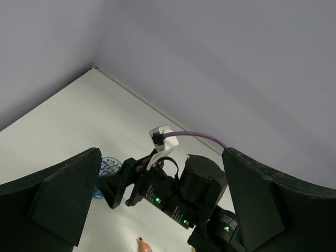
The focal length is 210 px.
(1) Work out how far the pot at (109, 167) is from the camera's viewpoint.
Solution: Looks like 50.3 cm.
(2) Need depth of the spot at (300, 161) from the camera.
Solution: Somewhere near 84.4 cm.
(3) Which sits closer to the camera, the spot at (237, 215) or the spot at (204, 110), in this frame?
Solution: It looks like the spot at (237, 215) is nearer.
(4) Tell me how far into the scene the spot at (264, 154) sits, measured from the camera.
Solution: Maybe 85.9 cm.
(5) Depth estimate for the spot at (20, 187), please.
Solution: 7.7 cm.
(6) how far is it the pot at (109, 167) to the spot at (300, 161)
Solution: That's roughly 77.2 cm.
